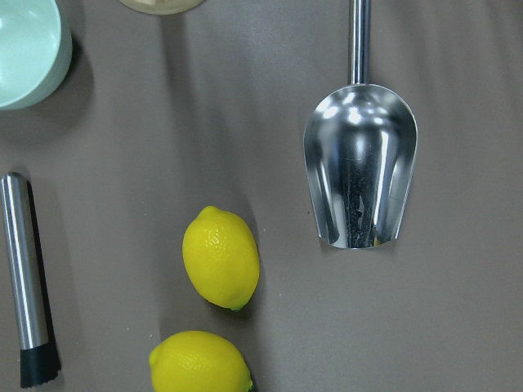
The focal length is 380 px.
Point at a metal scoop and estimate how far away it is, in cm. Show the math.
Pixel: (360, 139)
Edges: (307, 124), (415, 124)
Apparent size = 415 - 307 = 108 px
True size: about 9.1 cm
Depth = focal length * true size / apparent size = 380 * 9.1 / 108 = 32.0 cm
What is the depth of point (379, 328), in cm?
35.3
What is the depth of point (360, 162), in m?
0.33
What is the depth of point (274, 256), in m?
0.36
